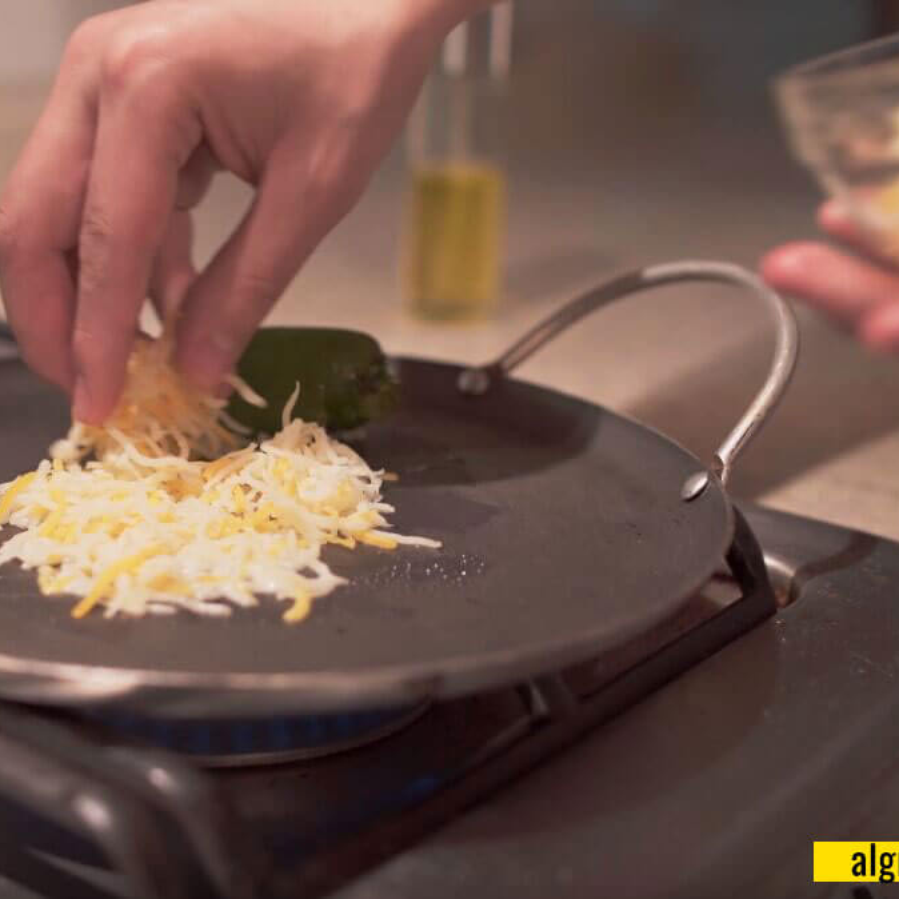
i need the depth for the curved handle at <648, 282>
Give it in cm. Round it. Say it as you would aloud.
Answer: Sixty-seven centimetres.
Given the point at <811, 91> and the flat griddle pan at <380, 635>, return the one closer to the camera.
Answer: The flat griddle pan at <380, 635>.
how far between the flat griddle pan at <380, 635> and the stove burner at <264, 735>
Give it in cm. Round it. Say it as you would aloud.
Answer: Four centimetres.
